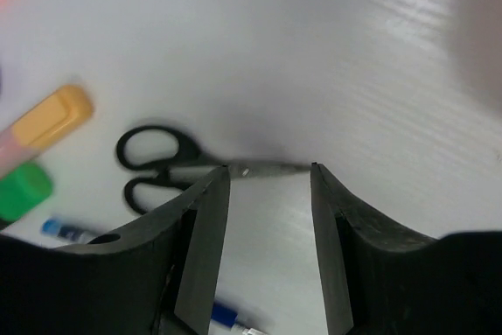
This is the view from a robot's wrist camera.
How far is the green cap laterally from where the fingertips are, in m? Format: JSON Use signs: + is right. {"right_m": -0.148}
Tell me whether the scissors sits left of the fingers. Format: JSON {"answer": true}
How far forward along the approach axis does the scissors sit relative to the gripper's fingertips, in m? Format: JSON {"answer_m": 0.029}
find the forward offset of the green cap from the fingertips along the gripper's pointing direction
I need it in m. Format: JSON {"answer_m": 0.026}
